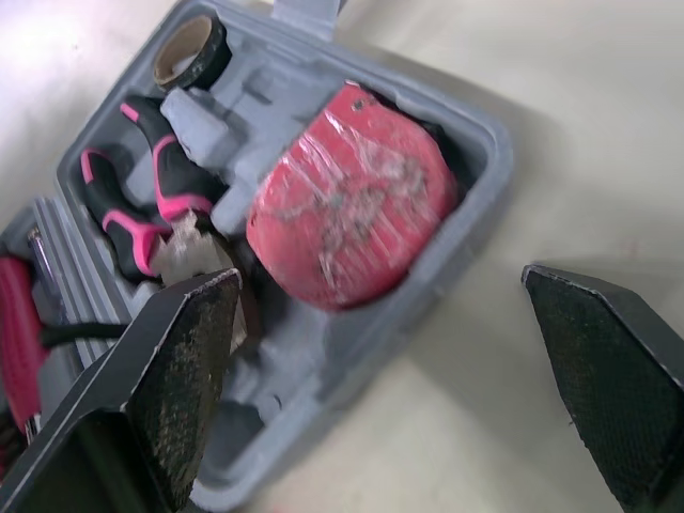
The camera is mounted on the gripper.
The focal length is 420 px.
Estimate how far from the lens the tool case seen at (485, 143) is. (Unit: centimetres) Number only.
9.2
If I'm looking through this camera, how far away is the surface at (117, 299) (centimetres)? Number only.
15.1
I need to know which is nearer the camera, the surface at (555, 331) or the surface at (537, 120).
surface at (555, 331)
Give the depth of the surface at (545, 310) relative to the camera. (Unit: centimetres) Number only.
9.0
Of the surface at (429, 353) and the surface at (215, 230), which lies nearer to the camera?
surface at (429, 353)
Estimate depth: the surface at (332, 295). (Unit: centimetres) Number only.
10.0
